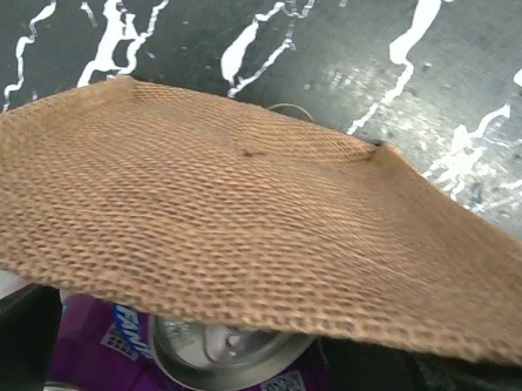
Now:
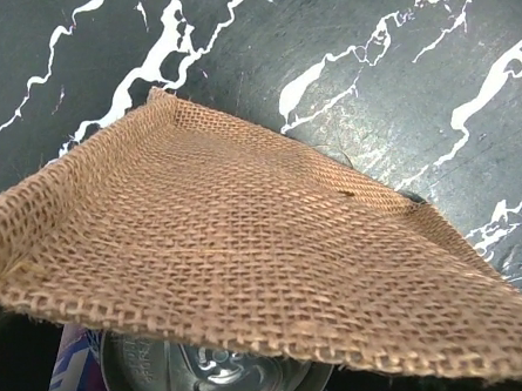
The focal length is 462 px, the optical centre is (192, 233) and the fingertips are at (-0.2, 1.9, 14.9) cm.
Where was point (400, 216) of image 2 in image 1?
[358, 163]
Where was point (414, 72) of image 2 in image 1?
[344, 15]
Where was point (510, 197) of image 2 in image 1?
[469, 122]
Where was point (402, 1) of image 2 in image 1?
out of view
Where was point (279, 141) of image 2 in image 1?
[224, 105]
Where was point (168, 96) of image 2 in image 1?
[121, 78]
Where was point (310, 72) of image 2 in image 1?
[245, 34]
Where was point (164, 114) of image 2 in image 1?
[119, 92]
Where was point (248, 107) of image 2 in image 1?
[195, 78]
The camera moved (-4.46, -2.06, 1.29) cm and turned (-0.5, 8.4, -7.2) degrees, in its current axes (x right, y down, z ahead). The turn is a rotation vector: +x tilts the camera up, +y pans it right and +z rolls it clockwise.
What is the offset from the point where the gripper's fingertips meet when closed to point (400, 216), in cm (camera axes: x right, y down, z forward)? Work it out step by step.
Same point in image 1: (358, 163)
Lens distortion: small
Corrected for the turn = (358, 163) rotated by (0.5, -8.4, 7.2) degrees = (292, 178)
Disparity in x = 292 - 400 = -108 px
Pixels from centre = 292 - 192 = 100 px
Depth = (focal length * move right - pixels from centre * move ahead) / disparity = (462 * (-4.46) - 100 * 1.29) / (-108) = (-2060.52 - 129) / (-108) = -2189.52 / (-108) = 20.3 cm
Right of the camera = (x - centre x) * depth / focal length = (400 - 192) * 20.3 / 462 = 9.1 cm
Down from the camera = (y - centre y) * depth / focal length = (216 - 233) * 20.3 / 462 = -0.7 cm
From the fingertips = (right, down, depth) - fingertips = (9.1, -0.7, 20.3) - (-0.2, 1.9, 14.9) = (9.3, -2.6, 5.4) cm
Between the fingers? no
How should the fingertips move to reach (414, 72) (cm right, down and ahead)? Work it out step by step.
Same point in image 1: (344, 15)
Lens distortion: small
Corrected for the turn = (344, 15) rotated by (0.5, -8.4, 7.2) degrees = (298, 35)
Disparity in x = 298 - 414 = -116 px
Pixels from centre = 298 - 192 = 106 px
Depth = (focal length * move right - pixels from centre * move ahead) / disparity = (462 * (-4.46) - 106 * 1.29) / (-116) = (-2060.52 - 136.74) / (-116) = -2197.26 / (-116) = 18.9 cm
Right of the camera ≈ 9.3 cm
Down from the camera ≈ -6.7 cm
From the fingertips = (right, down, depth) - fingertips = (9.3, -6.7, 18.9) - (-0.2, 1.9, 14.9) = (9.5, -8.6, 4.0) cm
Between the fingers? no
